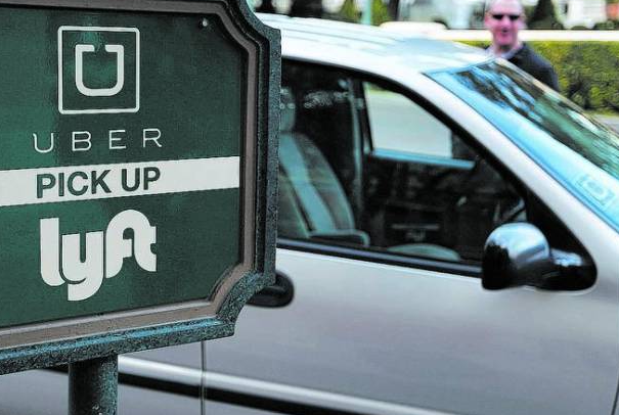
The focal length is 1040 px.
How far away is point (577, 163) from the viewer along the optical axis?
9.85ft

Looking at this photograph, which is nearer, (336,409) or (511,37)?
(336,409)

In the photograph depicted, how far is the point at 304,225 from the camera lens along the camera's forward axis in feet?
10.7

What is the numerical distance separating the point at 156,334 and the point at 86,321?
101mm

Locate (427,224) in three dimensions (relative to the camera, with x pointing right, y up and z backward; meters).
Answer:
(0.44, -0.06, -3.98)

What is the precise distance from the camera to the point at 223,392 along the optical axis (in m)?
2.93

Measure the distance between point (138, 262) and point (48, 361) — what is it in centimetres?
17

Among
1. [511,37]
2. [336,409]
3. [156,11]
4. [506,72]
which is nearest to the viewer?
[156,11]

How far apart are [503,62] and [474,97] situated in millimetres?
655

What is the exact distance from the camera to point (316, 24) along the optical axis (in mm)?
3543

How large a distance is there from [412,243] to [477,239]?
28 centimetres

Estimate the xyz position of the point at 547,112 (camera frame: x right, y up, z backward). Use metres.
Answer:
(0.75, 0.30, -3.32)

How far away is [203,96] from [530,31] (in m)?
22.4

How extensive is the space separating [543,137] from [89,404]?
1.99 m

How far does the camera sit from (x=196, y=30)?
1.42 meters

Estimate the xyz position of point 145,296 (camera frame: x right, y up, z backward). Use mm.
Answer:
(-220, -121, -1400)

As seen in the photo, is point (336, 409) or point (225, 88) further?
point (336, 409)

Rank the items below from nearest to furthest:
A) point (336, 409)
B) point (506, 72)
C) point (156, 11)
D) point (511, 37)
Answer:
point (156, 11), point (336, 409), point (506, 72), point (511, 37)

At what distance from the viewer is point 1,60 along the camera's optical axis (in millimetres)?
1248

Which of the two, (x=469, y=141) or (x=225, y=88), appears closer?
(x=225, y=88)

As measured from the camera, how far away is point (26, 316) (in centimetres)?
132

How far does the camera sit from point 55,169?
1283 mm

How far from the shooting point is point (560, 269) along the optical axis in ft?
8.89
